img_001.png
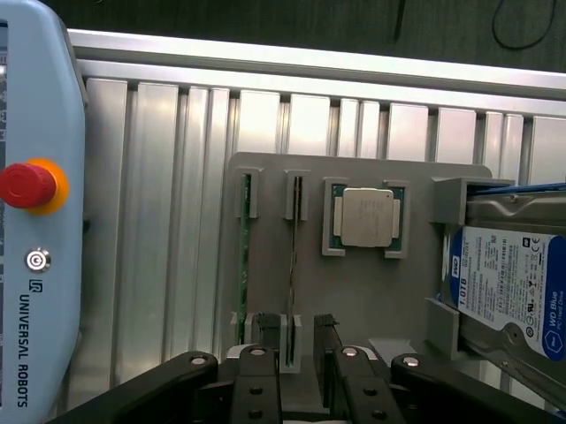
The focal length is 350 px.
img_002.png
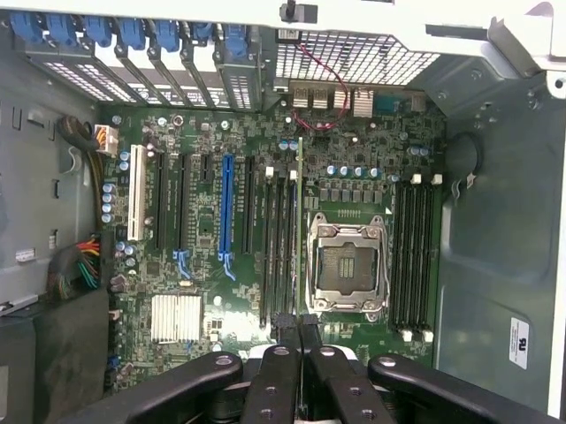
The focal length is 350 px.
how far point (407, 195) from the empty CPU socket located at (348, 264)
87 mm
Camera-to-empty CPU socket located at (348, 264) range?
332 mm
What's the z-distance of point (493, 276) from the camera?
260 mm
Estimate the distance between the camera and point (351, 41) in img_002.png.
220 mm
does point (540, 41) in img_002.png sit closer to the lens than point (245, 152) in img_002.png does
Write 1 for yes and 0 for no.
1
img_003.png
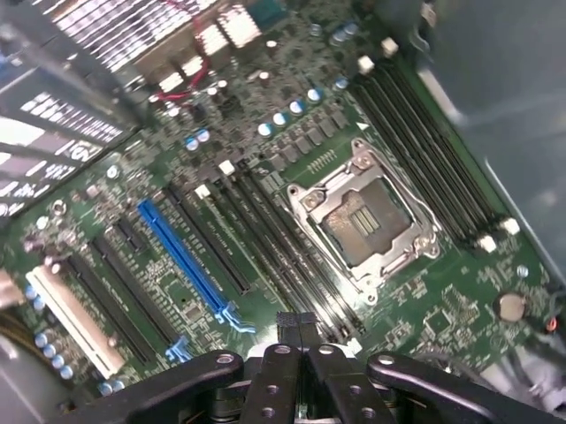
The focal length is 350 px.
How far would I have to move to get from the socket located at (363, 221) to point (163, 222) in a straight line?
136 mm
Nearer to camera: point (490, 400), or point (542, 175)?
point (490, 400)
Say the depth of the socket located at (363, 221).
243 mm
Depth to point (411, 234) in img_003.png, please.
244 mm
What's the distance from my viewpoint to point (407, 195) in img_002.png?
333 mm
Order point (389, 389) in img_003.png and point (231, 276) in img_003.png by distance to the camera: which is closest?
point (389, 389) in img_003.png
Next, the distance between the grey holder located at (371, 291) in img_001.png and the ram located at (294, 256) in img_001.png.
69 mm
